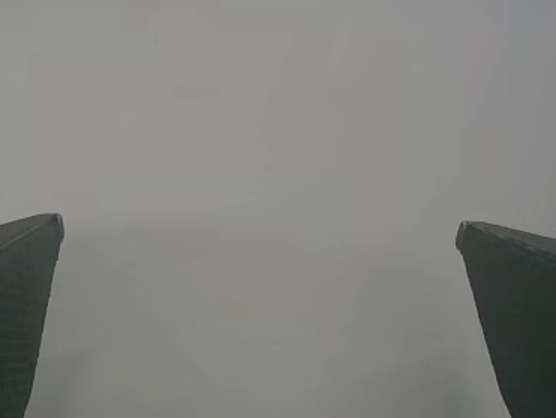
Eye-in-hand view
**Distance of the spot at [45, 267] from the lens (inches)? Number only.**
3.5

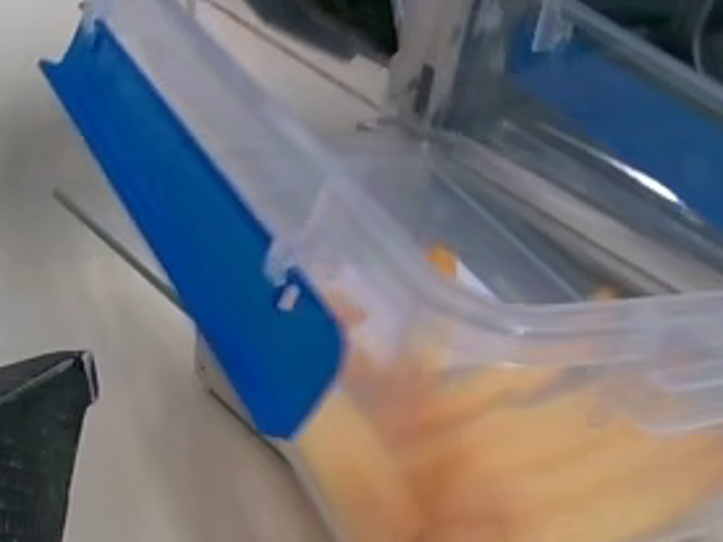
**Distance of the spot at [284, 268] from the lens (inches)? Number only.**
6.9

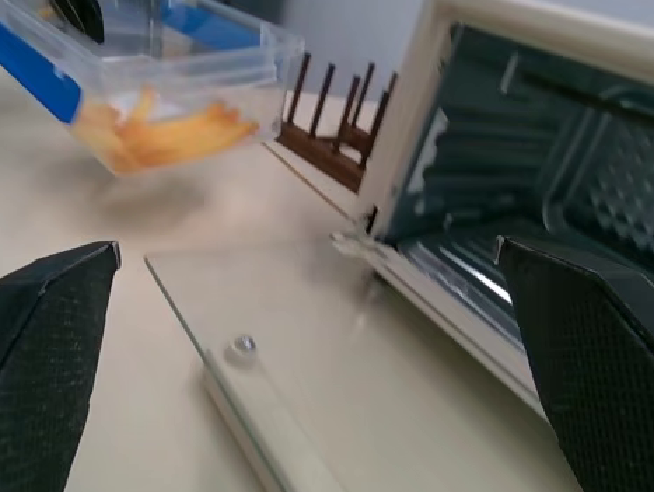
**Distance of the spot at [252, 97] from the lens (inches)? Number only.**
13.6

